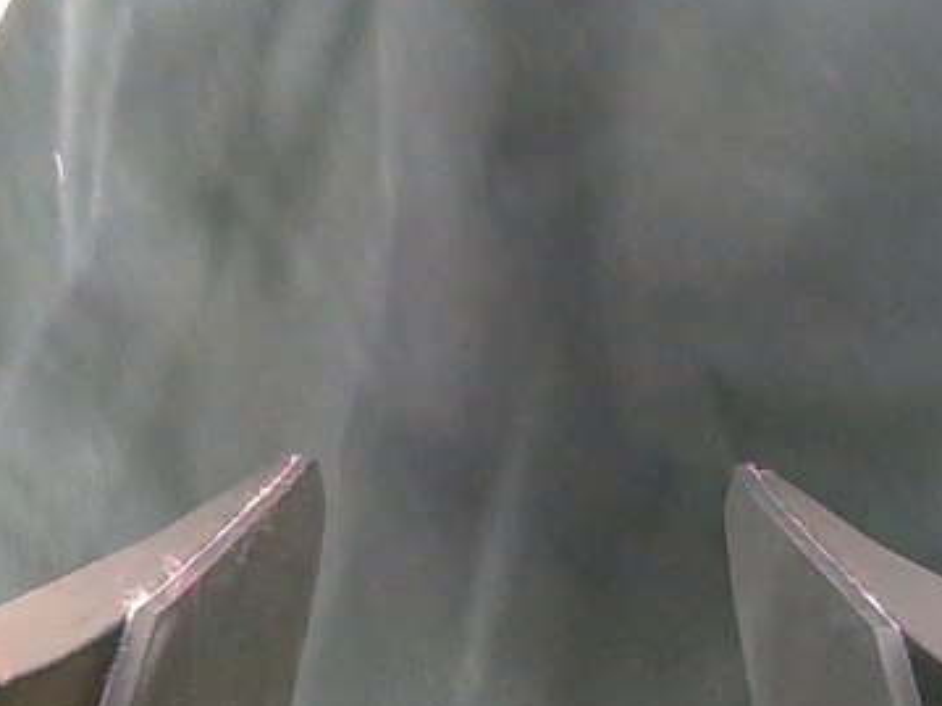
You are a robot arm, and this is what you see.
Would moving the gripper to the right take it toward the black cloth at (402, 140)?

no

If the gripper were moved 10 centimeters forward, would its fingertips stop short of the black cloth at (402, 140)?

no

